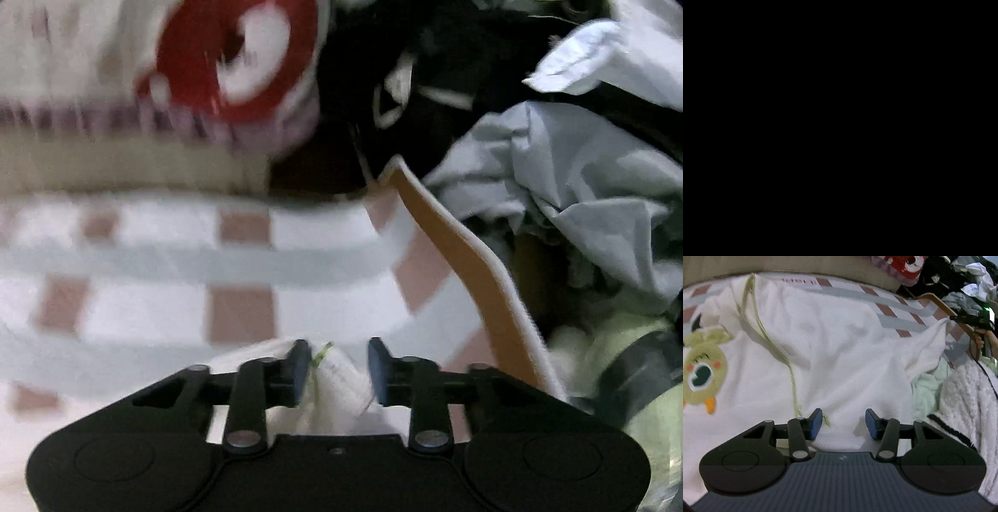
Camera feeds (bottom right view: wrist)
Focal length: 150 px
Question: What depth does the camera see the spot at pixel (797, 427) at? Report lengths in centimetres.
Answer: 9.3 centimetres

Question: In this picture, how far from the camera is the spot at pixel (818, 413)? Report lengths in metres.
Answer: 0.133 metres

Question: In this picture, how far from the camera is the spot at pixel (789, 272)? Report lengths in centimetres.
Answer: 38.3 centimetres

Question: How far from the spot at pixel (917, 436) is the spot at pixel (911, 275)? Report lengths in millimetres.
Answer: 721 millimetres

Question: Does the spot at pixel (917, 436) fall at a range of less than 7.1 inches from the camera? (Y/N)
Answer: Y

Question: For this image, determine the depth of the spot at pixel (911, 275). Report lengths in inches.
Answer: 19.1 inches

